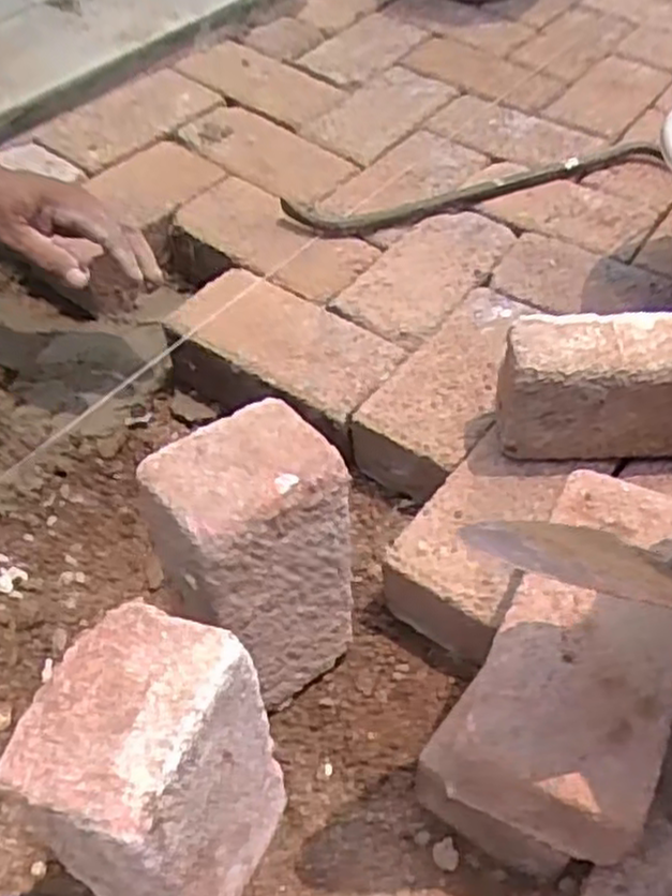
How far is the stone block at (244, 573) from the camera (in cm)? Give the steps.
Edges: (204, 425), (326, 672)
Actual span ≈ 18.4 cm
Span in pixels = √((326 − 204)² + (672 − 425)²) = 275 px
Focal length ≈ 800 px
Depth = focal length × actual span ÷ span in pixels = 800 × 18.4 ÷ 275 = 53.5 cm
